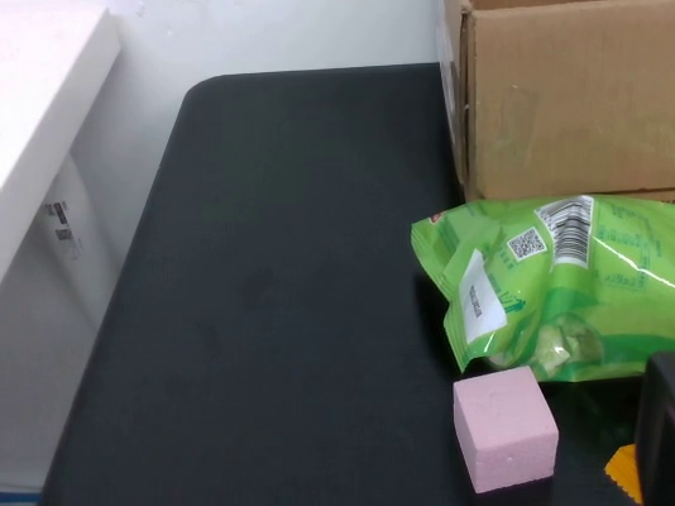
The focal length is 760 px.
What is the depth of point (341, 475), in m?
0.324
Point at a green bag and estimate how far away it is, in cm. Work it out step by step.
Pixel: (607, 285)
Opposite edges: (606, 196), (616, 377)
Span in the image = √((616 − 606)² + (377 − 196)²) = 181 px
True span ≈ 8.3 cm
Depth = focal length × true span ÷ span in the image = 760 × 8.3 ÷ 181 = 34.9 cm
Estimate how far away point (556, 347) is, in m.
0.349
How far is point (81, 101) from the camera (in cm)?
52.3
